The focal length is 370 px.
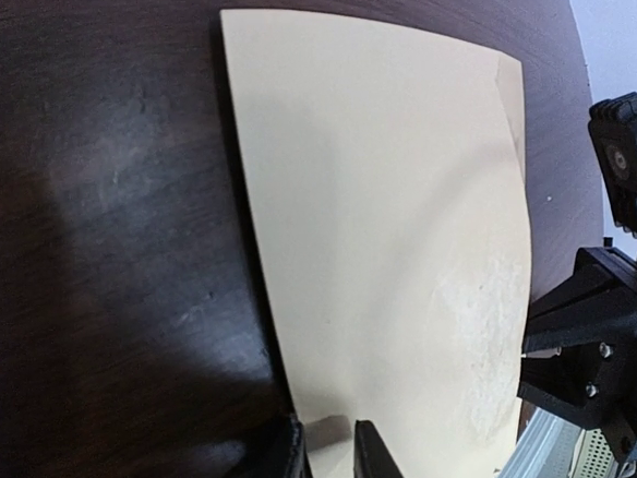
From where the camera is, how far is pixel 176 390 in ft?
0.239

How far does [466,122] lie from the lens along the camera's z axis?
14.2 cm

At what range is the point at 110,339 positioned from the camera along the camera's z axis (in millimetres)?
64

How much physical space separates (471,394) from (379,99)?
133 mm

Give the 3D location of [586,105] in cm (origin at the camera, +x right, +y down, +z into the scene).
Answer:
(36.2, -18.4, 38.6)

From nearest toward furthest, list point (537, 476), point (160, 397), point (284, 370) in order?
point (160, 397), point (284, 370), point (537, 476)

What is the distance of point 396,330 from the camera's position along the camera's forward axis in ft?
0.375

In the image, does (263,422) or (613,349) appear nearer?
(263,422)

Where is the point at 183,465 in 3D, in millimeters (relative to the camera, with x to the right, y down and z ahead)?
(-33, 54, 73)

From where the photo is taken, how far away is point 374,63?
0.108m

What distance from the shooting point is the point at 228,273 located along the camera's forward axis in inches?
3.20

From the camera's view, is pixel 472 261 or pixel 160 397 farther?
pixel 472 261

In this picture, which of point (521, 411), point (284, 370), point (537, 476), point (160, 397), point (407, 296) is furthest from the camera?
point (537, 476)

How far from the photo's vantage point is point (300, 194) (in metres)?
0.091

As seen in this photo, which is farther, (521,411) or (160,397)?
(521,411)

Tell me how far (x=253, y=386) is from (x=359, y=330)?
0.116ft

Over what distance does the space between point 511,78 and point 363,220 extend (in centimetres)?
16.0

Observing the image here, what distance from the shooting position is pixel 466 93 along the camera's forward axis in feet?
0.470

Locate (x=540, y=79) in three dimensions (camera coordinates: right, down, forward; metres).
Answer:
(0.174, -0.127, 0.235)

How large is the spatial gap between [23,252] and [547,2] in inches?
18.14

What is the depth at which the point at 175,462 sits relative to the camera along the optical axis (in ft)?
0.236

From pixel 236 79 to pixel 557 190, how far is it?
0.278 meters

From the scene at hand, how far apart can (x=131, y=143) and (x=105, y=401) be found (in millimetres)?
53
